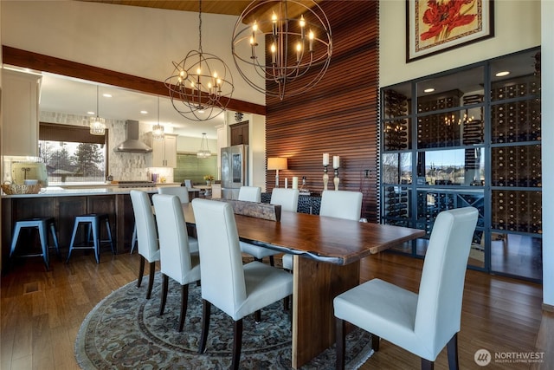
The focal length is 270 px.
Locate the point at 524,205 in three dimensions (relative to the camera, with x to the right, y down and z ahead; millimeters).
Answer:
(2662, 224, 2879)

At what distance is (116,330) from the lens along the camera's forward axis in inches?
76.7

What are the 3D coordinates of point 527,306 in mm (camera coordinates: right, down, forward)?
(2161, 1045, 2305)

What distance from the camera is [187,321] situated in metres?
2.09

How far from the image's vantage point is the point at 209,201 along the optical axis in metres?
1.49

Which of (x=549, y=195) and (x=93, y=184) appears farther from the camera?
(x=93, y=184)

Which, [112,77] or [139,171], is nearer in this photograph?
[112,77]

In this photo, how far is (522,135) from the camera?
2857 millimetres

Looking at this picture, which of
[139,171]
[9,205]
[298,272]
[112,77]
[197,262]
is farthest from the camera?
[139,171]

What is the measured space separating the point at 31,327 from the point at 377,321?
7.98 feet

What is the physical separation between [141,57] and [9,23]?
1.45 m

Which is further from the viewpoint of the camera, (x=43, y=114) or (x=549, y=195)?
(x=43, y=114)

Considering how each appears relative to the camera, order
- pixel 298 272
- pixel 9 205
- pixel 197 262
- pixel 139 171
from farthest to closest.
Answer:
pixel 139 171 → pixel 9 205 → pixel 197 262 → pixel 298 272

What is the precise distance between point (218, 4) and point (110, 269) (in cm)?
452

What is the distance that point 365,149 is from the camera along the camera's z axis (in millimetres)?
4270

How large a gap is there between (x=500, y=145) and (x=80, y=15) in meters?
5.53

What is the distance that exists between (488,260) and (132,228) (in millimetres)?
4830

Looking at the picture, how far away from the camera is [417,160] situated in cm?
368

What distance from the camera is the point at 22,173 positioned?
388cm

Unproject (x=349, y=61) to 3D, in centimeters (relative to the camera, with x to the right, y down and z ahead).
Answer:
(120, -205, 443)

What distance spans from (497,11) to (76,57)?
5.19 metres

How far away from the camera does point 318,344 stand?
1.67 meters

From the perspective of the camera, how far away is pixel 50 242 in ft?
12.1
